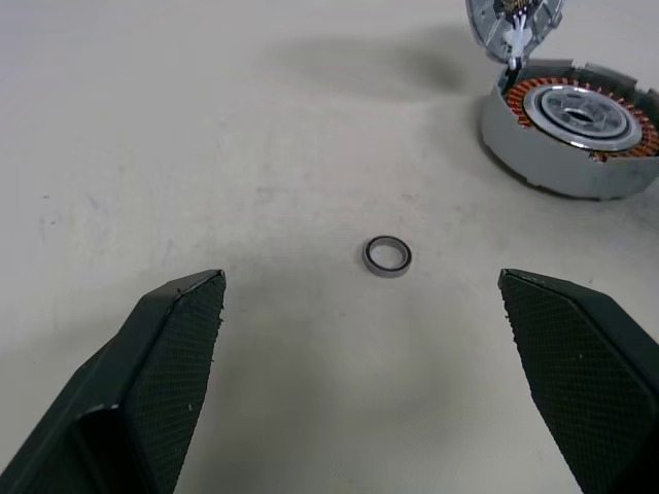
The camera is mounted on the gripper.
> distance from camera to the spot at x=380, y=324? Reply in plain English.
Around 150 mm.
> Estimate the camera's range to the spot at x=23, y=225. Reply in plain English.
That's 166 mm.
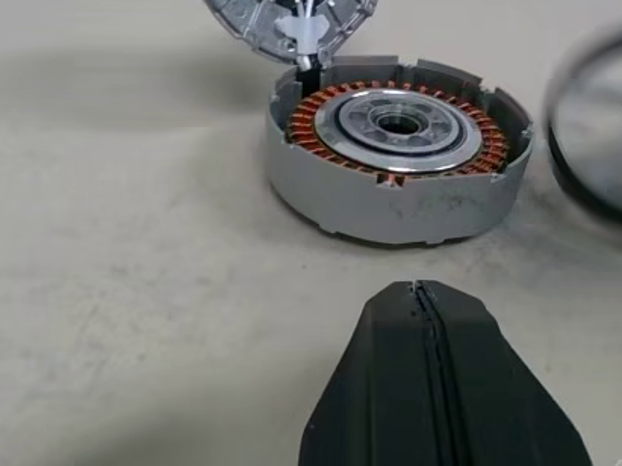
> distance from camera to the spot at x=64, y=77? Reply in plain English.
Around 268 mm.
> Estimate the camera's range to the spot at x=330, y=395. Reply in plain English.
That's 77 mm.
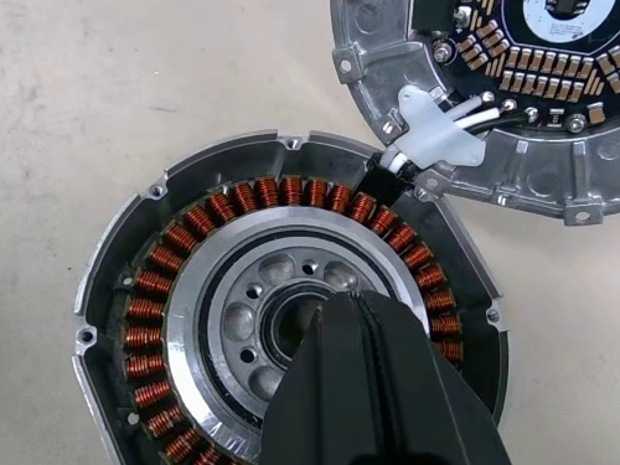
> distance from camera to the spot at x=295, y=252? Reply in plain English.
Around 114 mm.
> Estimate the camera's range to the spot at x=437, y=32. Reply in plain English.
That's 107 mm.
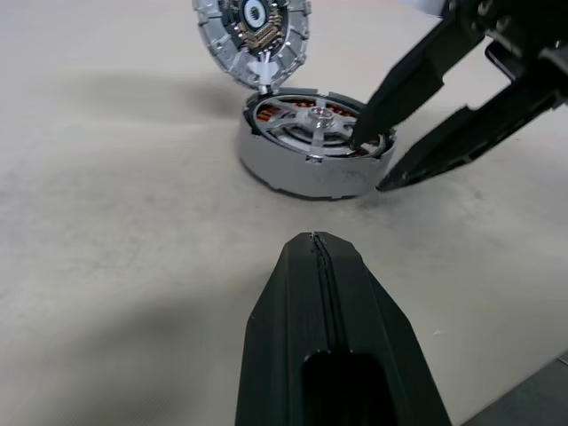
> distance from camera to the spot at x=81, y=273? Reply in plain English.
Around 137 mm.
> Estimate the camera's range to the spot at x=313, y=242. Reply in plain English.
That's 85 mm.
